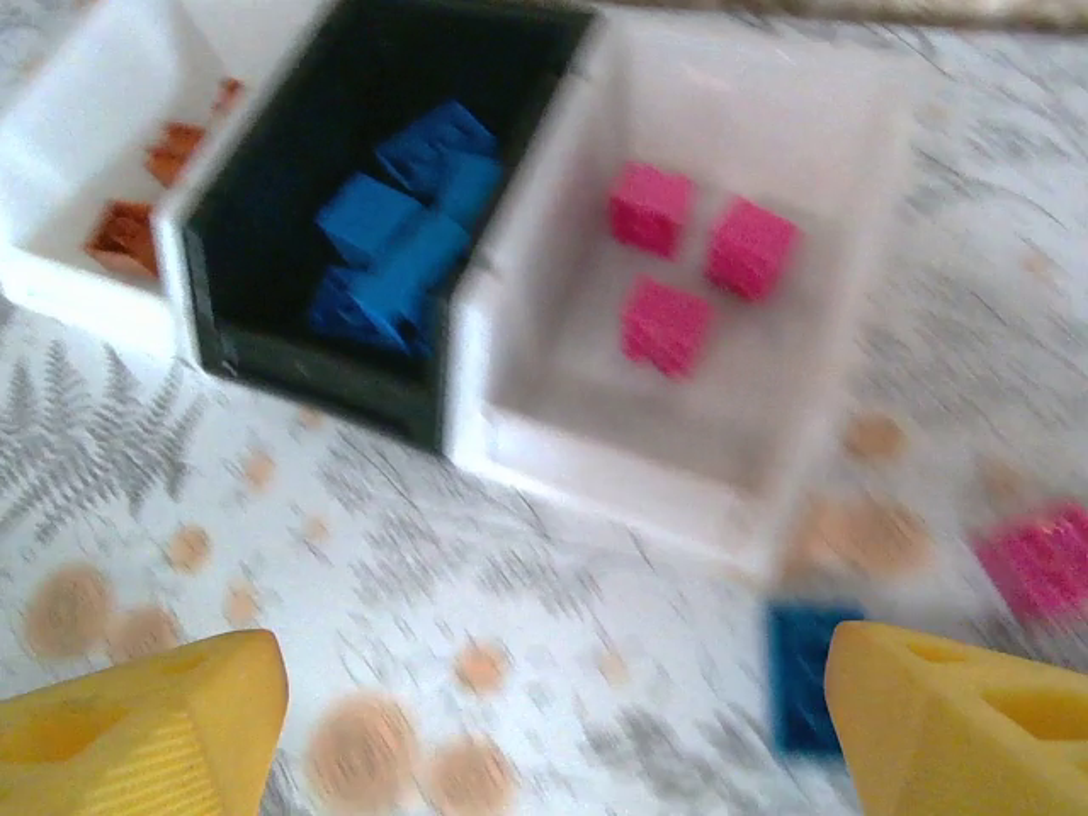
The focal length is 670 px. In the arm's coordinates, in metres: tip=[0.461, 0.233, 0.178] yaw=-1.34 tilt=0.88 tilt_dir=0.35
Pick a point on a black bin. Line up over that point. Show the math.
Black bin: at (315, 378)
Where the gripper would land: (620, 692)
Offset right in the image: about -0.111 m
Offset up in the image: about 0.115 m
Image right, in the arm's axes = (cos(yaw), sin(yaw)) = (cos(-1.34), sin(-1.34)) = (0.229, -0.973)
Image up, in the arm's axes = (-sin(yaw), cos(yaw)) = (0.973, 0.229)
Move = offset right * image right + offset up * image up = -0.111 * (0.229, -0.973) + 0.115 * (0.973, 0.229) = (0.086, 0.134) m
New position = tip + move = (0.461, 0.233) + (0.086, 0.134) = (0.547, 0.367) m
Length of the move = sqrt(0.086^2 + 0.134^2) = 0.159 m
Lined up to begin with (within 0.02 m)? 0.159 >= 0.02, so no
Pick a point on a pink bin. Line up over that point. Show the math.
Pink bin: at (578, 458)
Where the gripper would land: (620, 692)
Offset right in the image: about -0.007 m
Offset up in the image: about 0.072 m
Image right, in the arm's axes = (cos(yaw), sin(yaw)) = (cos(-1.34), sin(-1.34)) = (0.229, -0.973)
Image up, in the arm's axes = (-sin(yaw), cos(yaw)) = (0.973, 0.229)
Move = offset right * image right + offset up * image up = -0.007 * (0.229, -0.973) + 0.072 * (0.973, 0.229) = (0.068, 0.023) m
New position = tip + move = (0.461, 0.233) + (0.068, 0.023) = (0.529, 0.256) m
Length of the move = sqrt(0.068^2 + 0.023^2) = 0.072 m
Lined up to begin with (within 0.02 m)? 0.072 >= 0.02, so no
